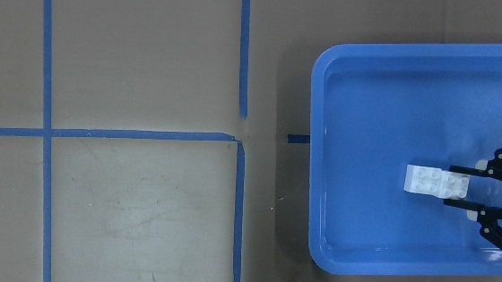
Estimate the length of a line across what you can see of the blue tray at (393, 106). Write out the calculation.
True size: about 26.2 cm
Opposite edges: (405, 45), (405, 274)
Size in the image = 274 - 45 = 229 px
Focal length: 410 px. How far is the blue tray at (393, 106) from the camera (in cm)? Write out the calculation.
Depth = focal length * true size / size in the image = 410 * 26.2 / 229 = 46.9 cm
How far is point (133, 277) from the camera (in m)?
0.527
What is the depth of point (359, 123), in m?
0.500
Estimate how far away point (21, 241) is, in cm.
52.8
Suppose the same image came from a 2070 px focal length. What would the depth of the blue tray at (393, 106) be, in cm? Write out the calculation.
Depth = focal length * true size / size in the image = 2070 * 26.2 / 229 = 236.8 cm
